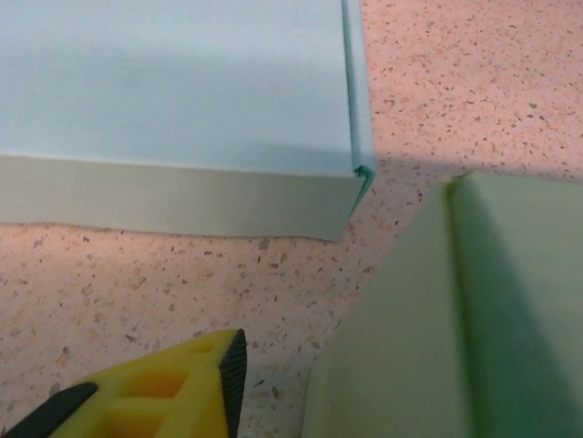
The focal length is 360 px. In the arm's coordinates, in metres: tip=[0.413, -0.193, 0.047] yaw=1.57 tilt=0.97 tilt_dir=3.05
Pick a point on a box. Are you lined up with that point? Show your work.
Box: pixel (180, 116)
Where the gripper would land, going straight down: (283, 363)
Offset right in the picture ~ -0.039 m
Offset up in the picture ~ 0.070 m
Picture right, in the arm's axes = (cos(yaw), sin(yaw)) = (cos(1.57), sin(1.57)) = (0.001, 1.000)
Picture up, in the arm's axes = (-sin(yaw), cos(yaw)) = (-1.000, 0.001)
Move = offset right * picture right + offset up * picture up = -0.039 * (0.001, 1.000) + 0.070 * (-1.000, 0.001) = (-0.070, -0.039) m
Target = tip + move = (0.413, -0.193) + (-0.070, -0.039) = (0.343, -0.232) m
Length of the move = sqrt((-0.070)**2 + (-0.039)**2) = 0.080 m
Lined up (within 0.02 m)? 0.080 >= 0.02, so no
